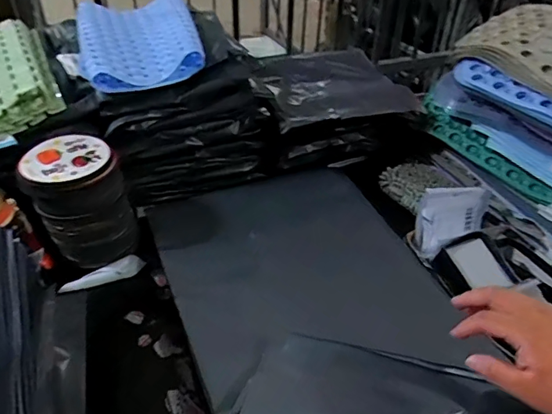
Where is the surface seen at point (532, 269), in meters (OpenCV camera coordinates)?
(0.463, 0.112, 0.788)

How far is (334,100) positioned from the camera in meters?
0.955

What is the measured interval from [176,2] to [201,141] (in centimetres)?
34.4

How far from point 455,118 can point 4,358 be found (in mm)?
899

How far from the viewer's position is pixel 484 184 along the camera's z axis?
93.7 centimetres

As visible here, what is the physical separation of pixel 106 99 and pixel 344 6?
1998mm

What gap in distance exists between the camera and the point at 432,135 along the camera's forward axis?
1021 mm

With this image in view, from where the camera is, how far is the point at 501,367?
1.305 feet

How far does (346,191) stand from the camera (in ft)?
2.978

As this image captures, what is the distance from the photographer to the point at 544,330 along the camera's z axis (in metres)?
0.382

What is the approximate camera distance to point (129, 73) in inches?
31.61

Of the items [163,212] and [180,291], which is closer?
[180,291]

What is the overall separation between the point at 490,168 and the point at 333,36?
76.44 inches

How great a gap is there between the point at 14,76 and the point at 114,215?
0.302 meters

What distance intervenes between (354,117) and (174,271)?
0.489 metres

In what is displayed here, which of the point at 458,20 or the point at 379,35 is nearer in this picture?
the point at 458,20

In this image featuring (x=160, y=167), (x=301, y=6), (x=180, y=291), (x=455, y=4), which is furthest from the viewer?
(x=301, y=6)

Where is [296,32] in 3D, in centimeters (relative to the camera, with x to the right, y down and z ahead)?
(12.7, -108.1, 274.6)

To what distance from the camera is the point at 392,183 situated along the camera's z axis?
97.2 centimetres

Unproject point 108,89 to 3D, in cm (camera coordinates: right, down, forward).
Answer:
(-28.6, -20.3, 79.2)

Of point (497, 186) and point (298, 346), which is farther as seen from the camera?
point (497, 186)

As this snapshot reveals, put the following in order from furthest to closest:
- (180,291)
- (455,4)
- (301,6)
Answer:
(301,6), (455,4), (180,291)

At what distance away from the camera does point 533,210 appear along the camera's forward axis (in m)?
0.837
